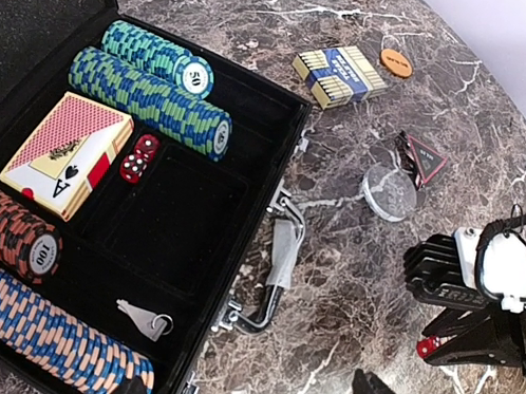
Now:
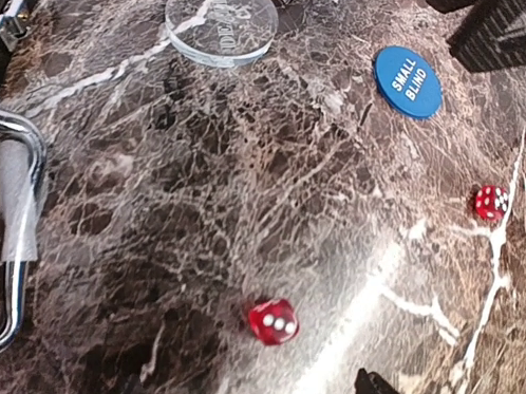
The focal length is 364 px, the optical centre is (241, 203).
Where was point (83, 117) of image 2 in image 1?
[319, 222]
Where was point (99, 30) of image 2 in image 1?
[329, 172]
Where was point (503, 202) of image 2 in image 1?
hidden
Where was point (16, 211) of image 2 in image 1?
[286, 259]
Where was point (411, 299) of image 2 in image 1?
[445, 364]
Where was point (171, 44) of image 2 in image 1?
[364, 198]
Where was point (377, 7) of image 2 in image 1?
[460, 202]
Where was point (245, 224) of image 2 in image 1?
[383, 303]
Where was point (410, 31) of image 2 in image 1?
[474, 220]
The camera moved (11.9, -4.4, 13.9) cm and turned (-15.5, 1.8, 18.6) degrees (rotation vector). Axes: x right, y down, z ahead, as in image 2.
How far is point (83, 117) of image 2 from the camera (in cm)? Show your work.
Same point in image 1: (319, 222)
Lens distortion: too large to triangulate
Estimated depth ≈ 15.6 cm
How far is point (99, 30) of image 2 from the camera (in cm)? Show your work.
Same point in image 1: (329, 172)
Lens distortion: too large to triangulate
Estimated depth ≈ 16.7 cm
